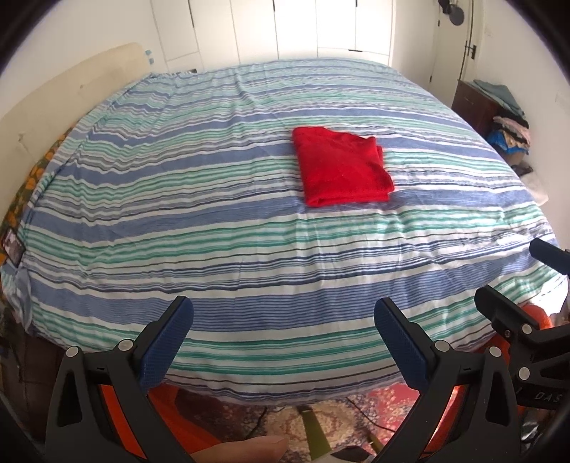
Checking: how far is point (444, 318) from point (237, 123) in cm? Roughly 72.7cm in a straight line.
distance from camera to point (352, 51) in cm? 148.1cm from the camera.
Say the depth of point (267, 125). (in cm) 59.7cm or so.
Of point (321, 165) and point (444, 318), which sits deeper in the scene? Farther: point (321, 165)
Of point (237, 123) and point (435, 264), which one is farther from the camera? Point (237, 123), I'd say.
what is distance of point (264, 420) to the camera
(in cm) 51.8cm or so.
